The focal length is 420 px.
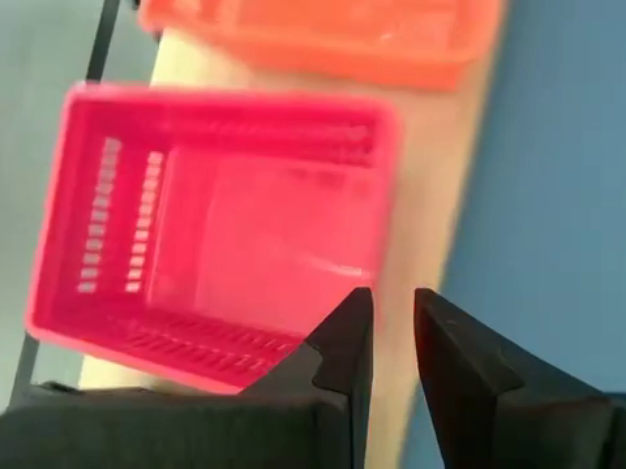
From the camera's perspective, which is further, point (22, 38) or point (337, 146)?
point (22, 38)

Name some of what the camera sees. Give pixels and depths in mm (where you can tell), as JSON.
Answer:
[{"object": "pink-red basket", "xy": [215, 235], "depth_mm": 235}, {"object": "orange basket", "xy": [326, 33]}]

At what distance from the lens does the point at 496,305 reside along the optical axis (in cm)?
22.2

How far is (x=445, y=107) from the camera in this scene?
19.8 cm

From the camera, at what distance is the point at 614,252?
0.20 meters

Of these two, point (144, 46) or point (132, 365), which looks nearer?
point (132, 365)

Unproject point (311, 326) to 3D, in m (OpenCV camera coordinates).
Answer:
(0.000, 0.046, 0.211)

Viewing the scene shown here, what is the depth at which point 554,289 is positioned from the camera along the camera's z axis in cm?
21.1

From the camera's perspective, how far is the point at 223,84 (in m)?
0.24

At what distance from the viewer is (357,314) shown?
0.284ft

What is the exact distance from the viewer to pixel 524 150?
22.3 cm

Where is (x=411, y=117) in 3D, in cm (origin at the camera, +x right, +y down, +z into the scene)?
(4.9, -5.7, 20.4)

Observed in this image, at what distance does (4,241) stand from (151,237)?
168.2 centimetres

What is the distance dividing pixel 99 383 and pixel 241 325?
0.10 metres

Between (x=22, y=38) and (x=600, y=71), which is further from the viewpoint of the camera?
(x=22, y=38)

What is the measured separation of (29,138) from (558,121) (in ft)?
5.89

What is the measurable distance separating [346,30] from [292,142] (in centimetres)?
7.3

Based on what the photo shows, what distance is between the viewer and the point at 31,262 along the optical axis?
1.54 meters
